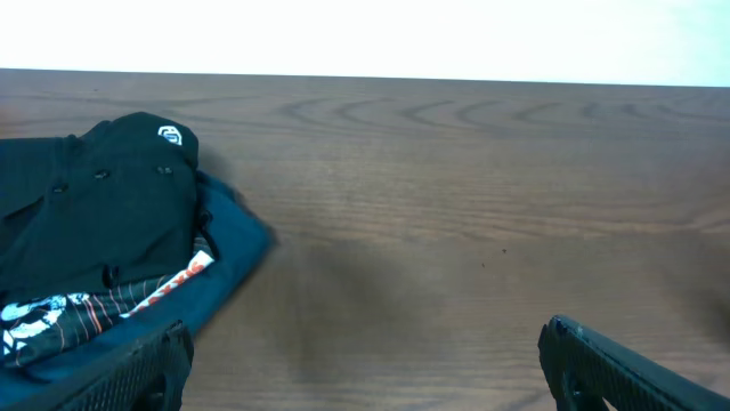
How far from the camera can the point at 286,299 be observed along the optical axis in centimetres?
40.8

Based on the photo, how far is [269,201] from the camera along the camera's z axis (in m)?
0.486

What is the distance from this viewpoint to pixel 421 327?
1.319ft

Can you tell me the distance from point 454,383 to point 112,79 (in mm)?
683

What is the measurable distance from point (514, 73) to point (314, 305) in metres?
0.561

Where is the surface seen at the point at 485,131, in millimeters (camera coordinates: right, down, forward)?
(193, -121, 604)

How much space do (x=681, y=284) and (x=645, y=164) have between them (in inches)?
8.50

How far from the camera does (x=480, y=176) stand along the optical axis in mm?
544

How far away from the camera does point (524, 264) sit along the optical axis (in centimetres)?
46.0

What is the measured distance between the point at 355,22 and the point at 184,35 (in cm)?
27.6

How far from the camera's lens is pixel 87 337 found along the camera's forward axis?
0.298m

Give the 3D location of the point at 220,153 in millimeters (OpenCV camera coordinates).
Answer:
(-210, -75, 529)

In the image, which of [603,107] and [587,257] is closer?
[587,257]

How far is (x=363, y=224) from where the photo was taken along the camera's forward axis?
476 millimetres

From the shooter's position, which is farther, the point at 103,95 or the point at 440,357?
the point at 103,95

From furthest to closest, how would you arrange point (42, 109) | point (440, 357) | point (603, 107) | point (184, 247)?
point (603, 107) → point (42, 109) → point (440, 357) → point (184, 247)

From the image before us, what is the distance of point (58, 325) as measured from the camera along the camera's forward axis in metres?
0.287
